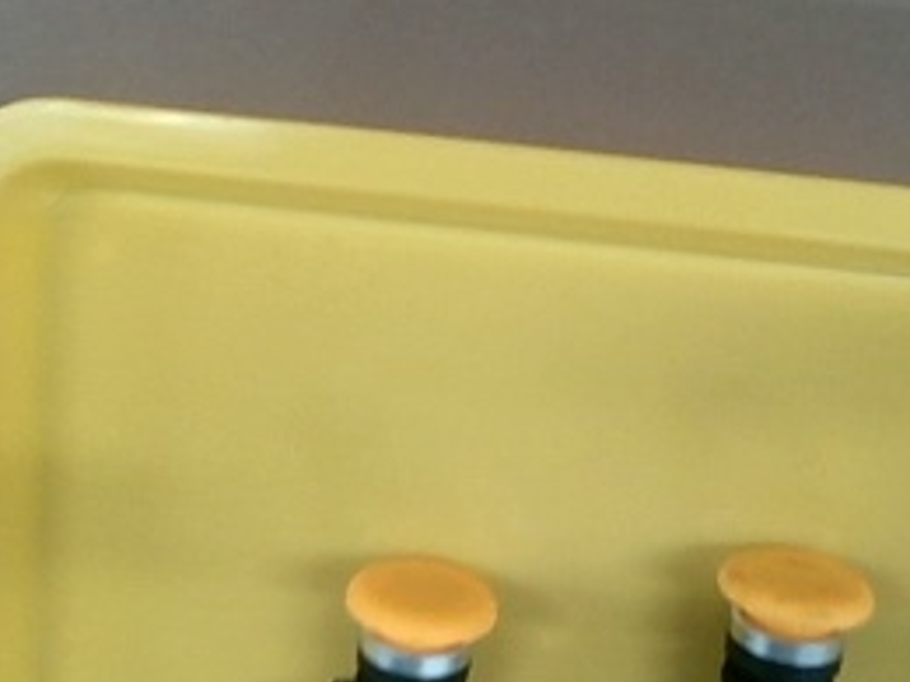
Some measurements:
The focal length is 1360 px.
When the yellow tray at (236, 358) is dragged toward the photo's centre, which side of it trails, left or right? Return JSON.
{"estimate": "left"}

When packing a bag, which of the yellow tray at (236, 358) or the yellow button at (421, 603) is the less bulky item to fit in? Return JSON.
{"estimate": "the yellow button"}

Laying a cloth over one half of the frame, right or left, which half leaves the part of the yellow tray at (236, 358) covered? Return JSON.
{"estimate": "left"}

